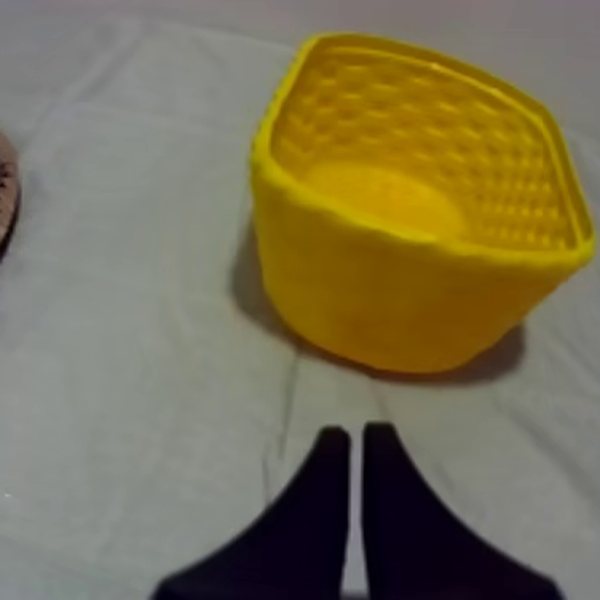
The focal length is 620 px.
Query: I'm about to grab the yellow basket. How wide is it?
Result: 160mm
